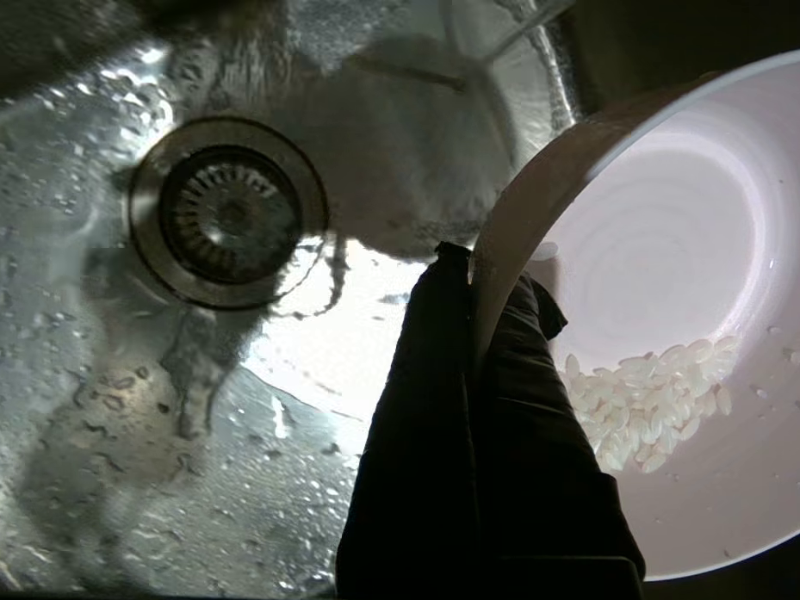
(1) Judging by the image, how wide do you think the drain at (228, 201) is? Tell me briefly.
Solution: A gripper closing on the drain at (228, 201) needs an opening of about 11.5 centimetres.
